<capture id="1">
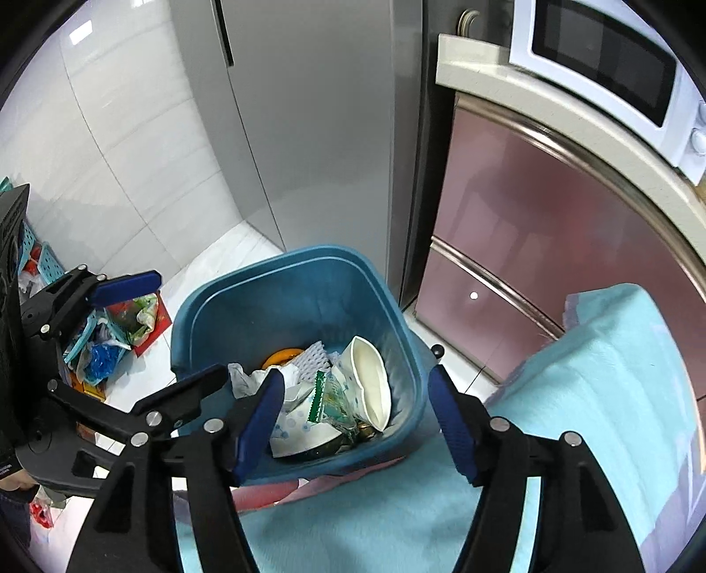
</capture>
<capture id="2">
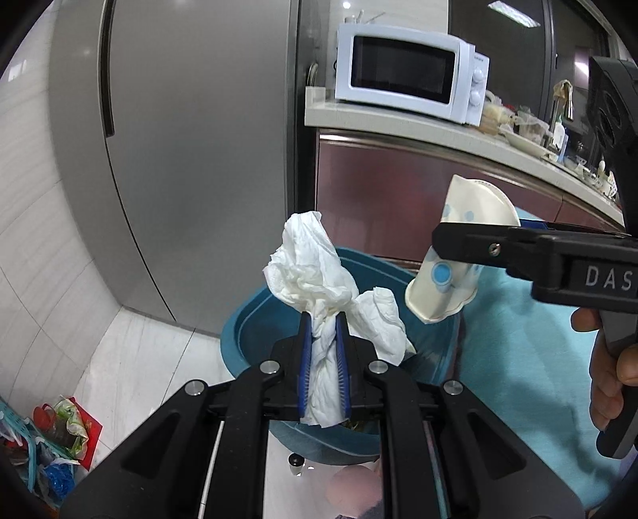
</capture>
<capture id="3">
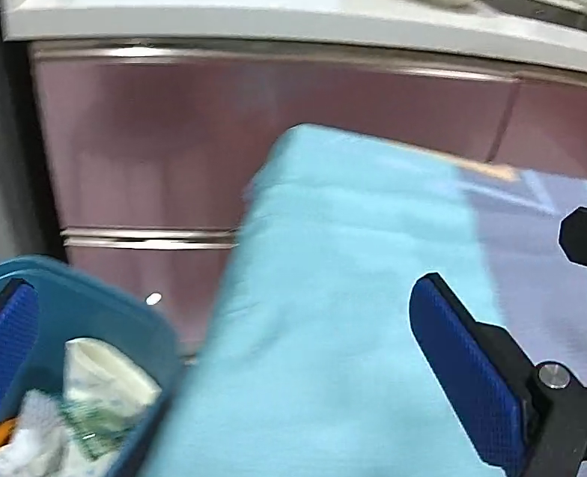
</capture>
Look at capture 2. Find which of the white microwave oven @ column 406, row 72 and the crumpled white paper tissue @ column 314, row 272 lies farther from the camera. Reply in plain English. Probably the white microwave oven.
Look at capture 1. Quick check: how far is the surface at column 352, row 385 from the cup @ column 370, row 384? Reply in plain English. Best guess: 0.018 metres.
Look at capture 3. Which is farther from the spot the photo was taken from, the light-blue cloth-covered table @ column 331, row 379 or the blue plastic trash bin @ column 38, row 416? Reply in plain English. That's the blue plastic trash bin.
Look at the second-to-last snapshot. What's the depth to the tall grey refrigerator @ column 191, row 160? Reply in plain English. It's 0.472 metres away.
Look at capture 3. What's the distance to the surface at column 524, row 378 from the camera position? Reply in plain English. Somewhere near 0.079 metres.
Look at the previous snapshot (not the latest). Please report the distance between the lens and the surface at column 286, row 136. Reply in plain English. It's roughly 0.450 metres from the lens.
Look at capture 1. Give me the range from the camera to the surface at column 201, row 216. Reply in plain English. Estimated at 1.073 metres.
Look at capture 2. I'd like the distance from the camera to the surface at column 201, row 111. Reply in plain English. 0.401 metres or so.
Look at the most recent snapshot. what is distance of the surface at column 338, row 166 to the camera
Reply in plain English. About 0.423 metres.
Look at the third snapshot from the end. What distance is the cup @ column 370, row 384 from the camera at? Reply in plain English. Approximately 0.260 metres.
